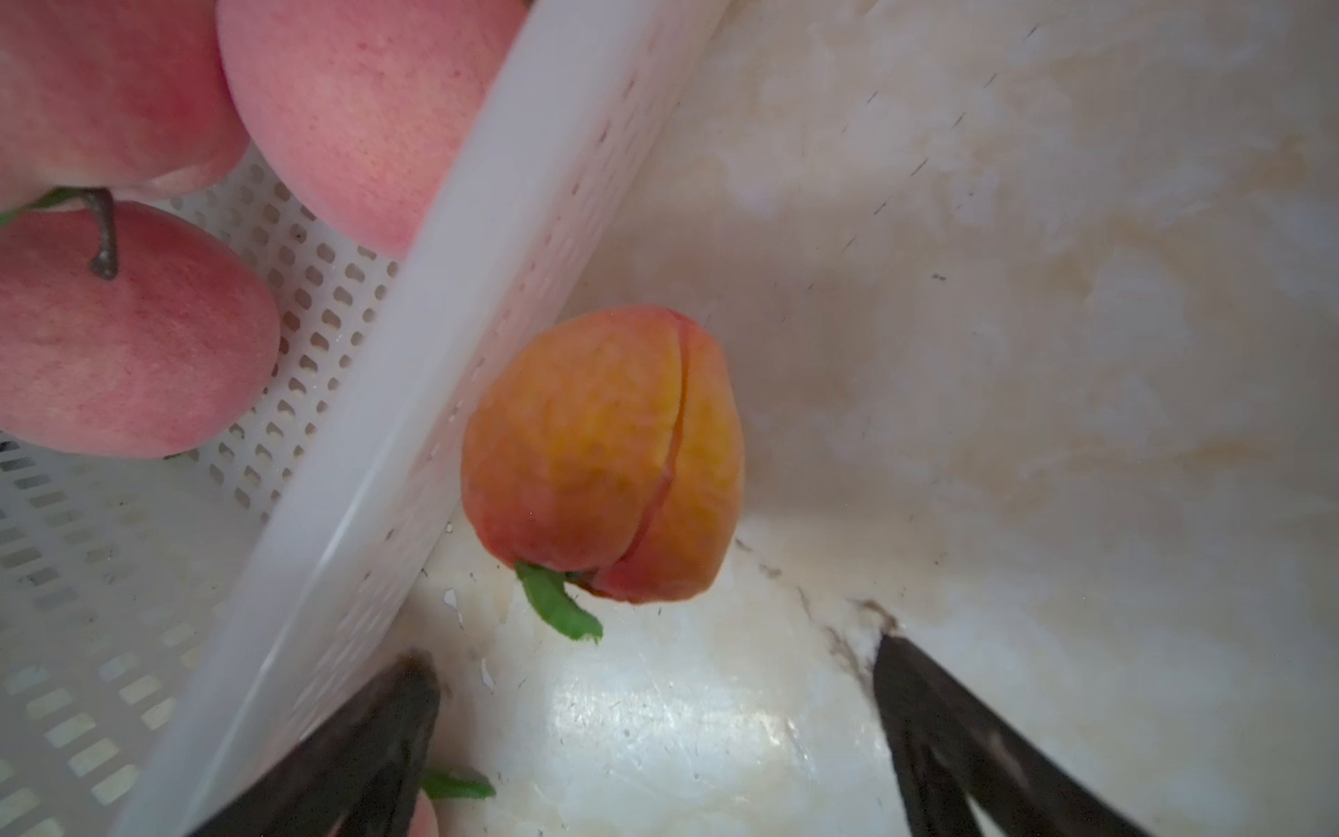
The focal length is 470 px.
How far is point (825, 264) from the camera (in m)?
0.152
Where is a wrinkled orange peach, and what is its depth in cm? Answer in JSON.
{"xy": [602, 469], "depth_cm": 9.6}
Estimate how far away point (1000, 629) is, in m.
0.140
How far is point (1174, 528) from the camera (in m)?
0.132
